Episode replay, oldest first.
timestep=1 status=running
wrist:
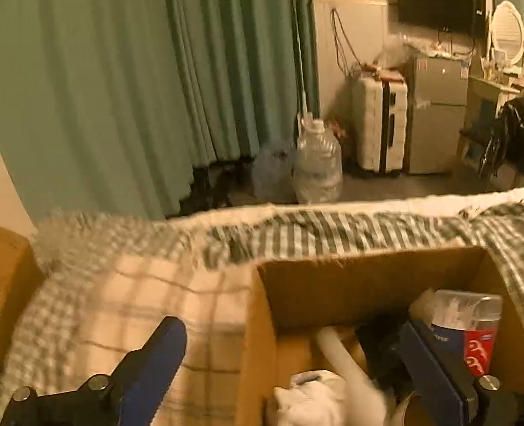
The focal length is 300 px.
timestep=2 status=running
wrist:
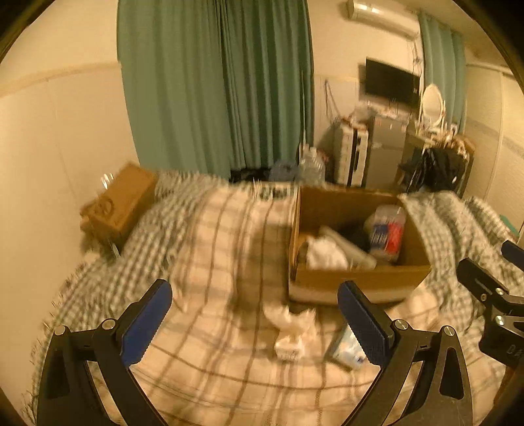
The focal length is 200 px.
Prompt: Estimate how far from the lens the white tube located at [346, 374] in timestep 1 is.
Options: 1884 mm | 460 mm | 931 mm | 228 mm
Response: 228 mm

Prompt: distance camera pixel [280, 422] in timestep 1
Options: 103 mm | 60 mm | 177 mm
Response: 177 mm

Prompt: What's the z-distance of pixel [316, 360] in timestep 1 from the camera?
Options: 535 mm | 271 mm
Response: 271 mm

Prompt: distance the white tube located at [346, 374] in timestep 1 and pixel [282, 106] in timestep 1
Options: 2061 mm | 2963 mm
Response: 2061 mm

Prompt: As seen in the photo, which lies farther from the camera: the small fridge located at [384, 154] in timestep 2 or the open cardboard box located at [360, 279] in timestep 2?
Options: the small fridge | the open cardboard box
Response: the small fridge

